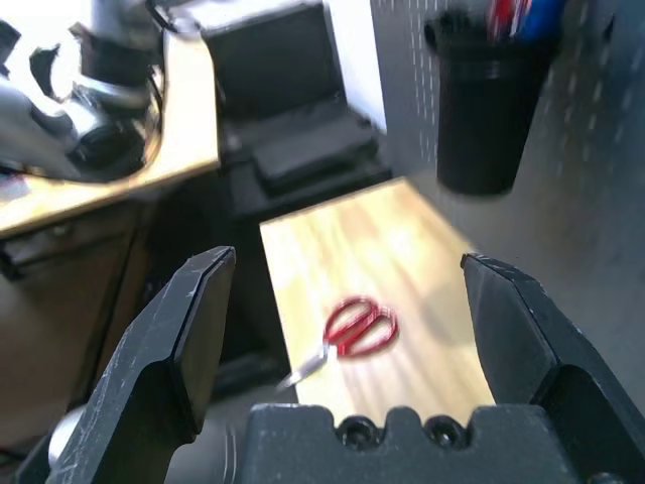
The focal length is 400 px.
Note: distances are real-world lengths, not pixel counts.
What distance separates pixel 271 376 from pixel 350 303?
68.6 cm

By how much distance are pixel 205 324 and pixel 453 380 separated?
14.79 inches

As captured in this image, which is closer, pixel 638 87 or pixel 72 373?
pixel 638 87

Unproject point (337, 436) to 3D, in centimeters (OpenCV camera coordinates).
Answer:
(0.3, 2.8, 5.8)

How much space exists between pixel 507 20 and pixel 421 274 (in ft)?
1.09

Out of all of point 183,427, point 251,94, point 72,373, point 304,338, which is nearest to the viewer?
point 183,427

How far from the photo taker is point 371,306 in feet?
1.68

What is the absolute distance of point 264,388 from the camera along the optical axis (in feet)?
3.76

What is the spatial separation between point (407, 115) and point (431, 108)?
0.10m

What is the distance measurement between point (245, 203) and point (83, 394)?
2.583 feet

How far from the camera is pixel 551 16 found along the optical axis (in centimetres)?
23.0

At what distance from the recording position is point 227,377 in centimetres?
109.7

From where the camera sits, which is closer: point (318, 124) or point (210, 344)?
point (210, 344)

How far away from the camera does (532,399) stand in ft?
0.28

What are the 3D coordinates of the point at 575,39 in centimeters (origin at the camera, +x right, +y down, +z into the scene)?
(19.0, -14.7, 28.6)

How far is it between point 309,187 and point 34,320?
4.162ft

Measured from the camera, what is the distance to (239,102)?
5.155 ft

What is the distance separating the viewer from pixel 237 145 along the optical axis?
136.0 cm

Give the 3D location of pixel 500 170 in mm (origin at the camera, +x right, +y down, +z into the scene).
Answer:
(138, -53, 294)

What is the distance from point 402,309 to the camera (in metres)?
0.50

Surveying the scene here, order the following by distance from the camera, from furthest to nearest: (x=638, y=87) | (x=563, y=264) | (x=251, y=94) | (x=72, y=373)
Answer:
1. (x=251, y=94)
2. (x=72, y=373)
3. (x=563, y=264)
4. (x=638, y=87)

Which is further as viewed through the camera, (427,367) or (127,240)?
(127,240)

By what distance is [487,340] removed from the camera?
0.350 feet
